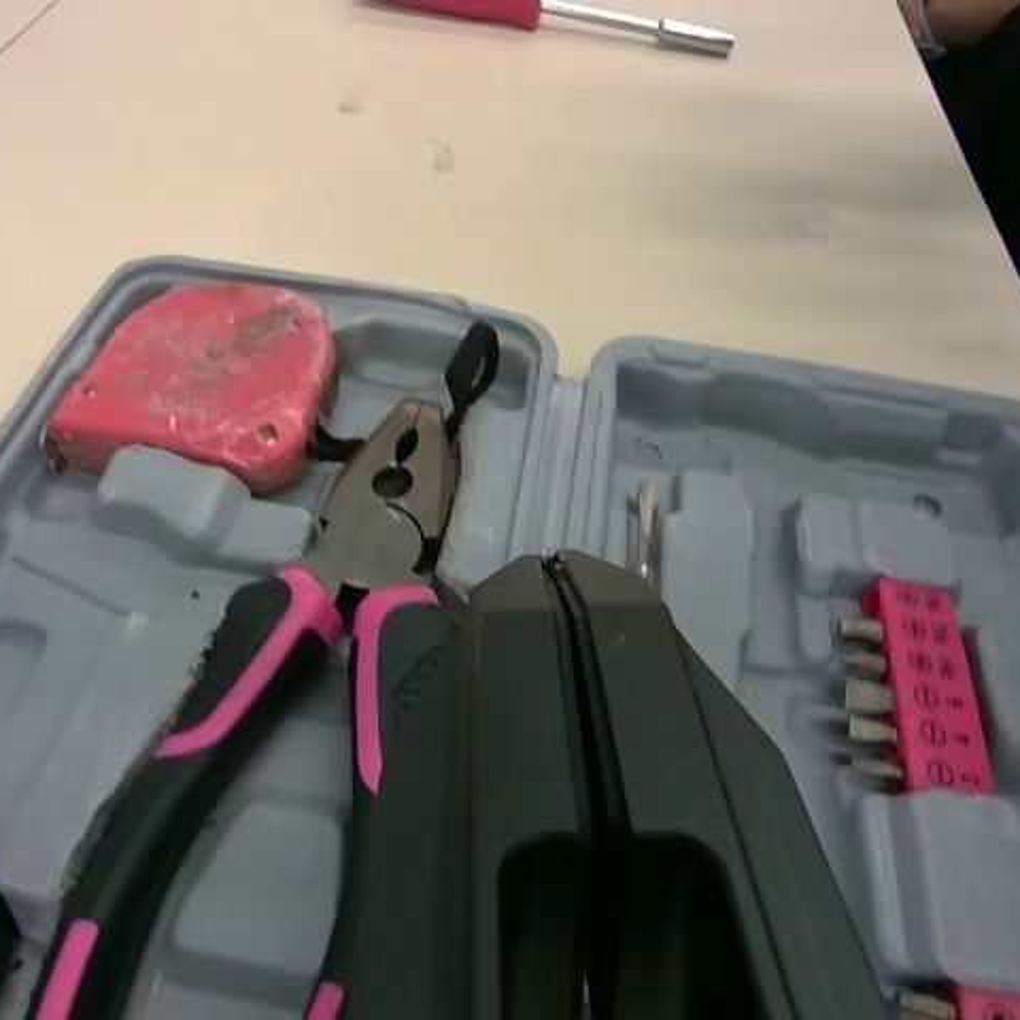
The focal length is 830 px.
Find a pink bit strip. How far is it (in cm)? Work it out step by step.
Location: (311, 610)
Edges: (210, 747), (320, 588)
Apparent size = √((320 − 210)² + (747 − 588)²) = 193 px
Physical size ≈ 3.5 cm
Distance = focal length × physical size ÷ apparent size = 830 × 3.5 ÷ 193 = 15.1 cm
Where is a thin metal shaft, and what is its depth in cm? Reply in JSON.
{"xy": [666, 30], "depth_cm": 38.1}
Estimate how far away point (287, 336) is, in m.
0.206
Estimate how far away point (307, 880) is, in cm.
14.0
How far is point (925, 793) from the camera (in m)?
0.147
